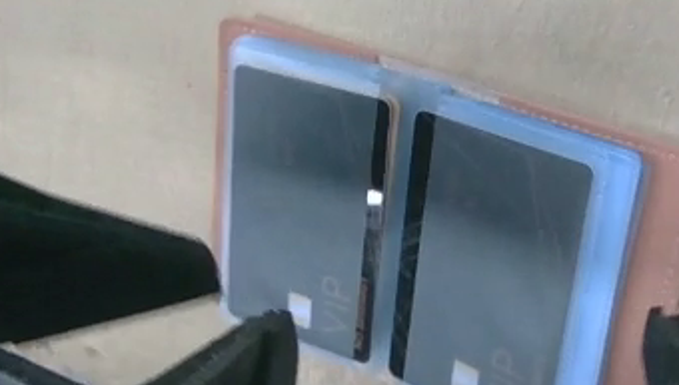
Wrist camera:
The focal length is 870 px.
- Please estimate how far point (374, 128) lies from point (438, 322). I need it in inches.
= 2.3
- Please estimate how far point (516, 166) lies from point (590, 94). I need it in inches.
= 1.0
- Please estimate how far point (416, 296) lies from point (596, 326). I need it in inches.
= 2.2
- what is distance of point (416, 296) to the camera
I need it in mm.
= 254
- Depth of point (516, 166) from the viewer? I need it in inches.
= 8.7
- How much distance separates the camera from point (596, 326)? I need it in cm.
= 21.8
